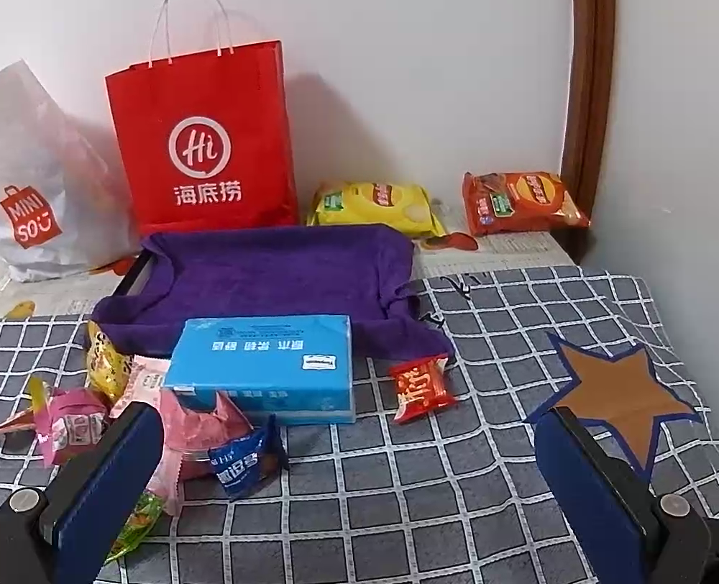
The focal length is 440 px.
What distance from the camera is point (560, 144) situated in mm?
687

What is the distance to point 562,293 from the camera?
1.666 ft

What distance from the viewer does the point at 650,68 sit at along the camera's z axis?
468 mm

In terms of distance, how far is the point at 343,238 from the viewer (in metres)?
0.581

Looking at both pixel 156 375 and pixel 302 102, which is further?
pixel 302 102

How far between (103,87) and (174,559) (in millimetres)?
658

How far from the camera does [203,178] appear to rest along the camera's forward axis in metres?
0.546

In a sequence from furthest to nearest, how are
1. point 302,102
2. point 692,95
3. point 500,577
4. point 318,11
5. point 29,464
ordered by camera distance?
point 302,102 > point 318,11 > point 692,95 > point 29,464 > point 500,577

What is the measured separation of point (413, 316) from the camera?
45.8 centimetres

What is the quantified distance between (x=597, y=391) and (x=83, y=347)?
0.542 metres

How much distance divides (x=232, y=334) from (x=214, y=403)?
0.064 m

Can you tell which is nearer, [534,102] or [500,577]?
[500,577]

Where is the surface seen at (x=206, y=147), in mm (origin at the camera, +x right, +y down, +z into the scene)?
(-194, -184, 522)

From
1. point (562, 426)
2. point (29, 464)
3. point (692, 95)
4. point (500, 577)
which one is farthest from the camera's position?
point (692, 95)

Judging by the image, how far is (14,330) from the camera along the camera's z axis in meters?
0.440

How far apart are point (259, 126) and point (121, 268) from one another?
28.9 centimetres

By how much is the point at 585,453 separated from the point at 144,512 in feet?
0.959

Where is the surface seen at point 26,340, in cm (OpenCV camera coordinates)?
(-41.3, 6.3, 43.5)

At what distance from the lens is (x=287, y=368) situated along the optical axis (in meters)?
0.345

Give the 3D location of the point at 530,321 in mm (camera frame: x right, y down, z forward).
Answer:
(189, 33, 465)

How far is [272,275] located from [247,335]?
0.187 metres

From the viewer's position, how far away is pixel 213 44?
0.556 meters
